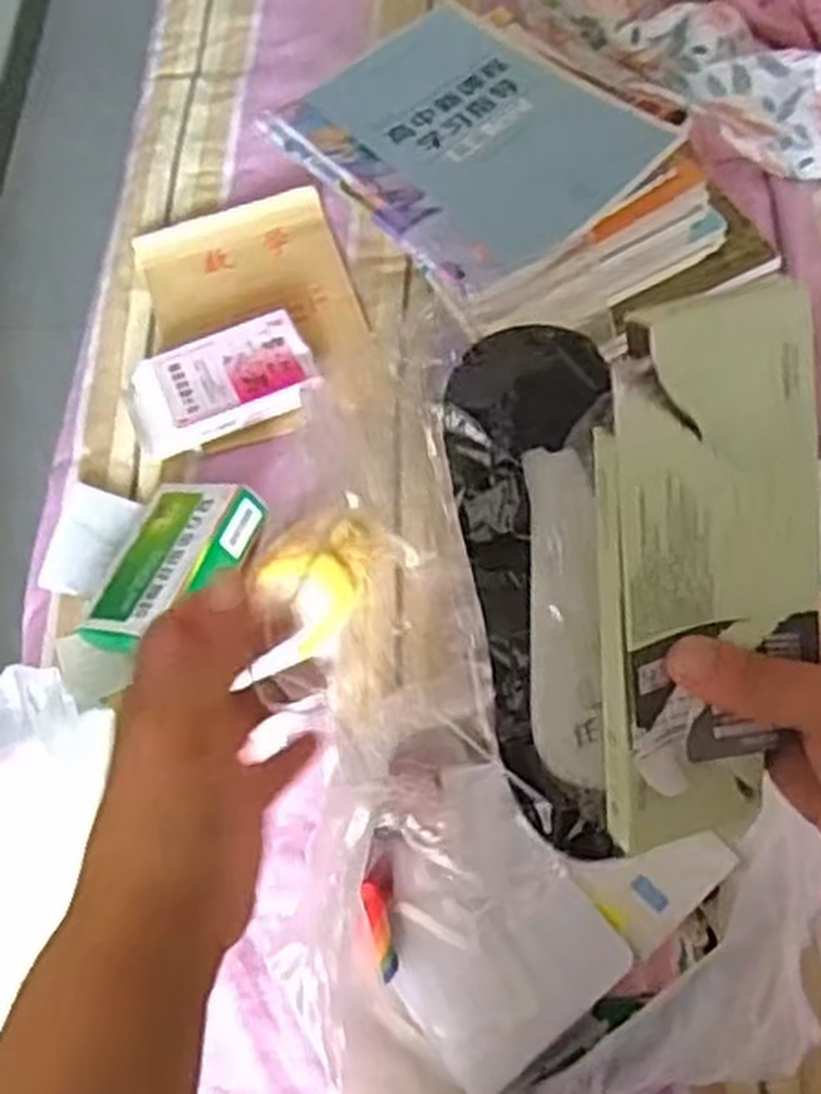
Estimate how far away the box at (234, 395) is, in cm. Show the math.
Edge pixels: (134, 419), (312, 351)
Actual size ≈ 17.4 cm
Size in the image = √((312 − 134)² + (419 − 351)²) = 191 px
Focal length ≈ 1020 px
Distance from the camera = focal length × actual size / size in the image = 1020 × 17.4 / 191 = 92.9 cm
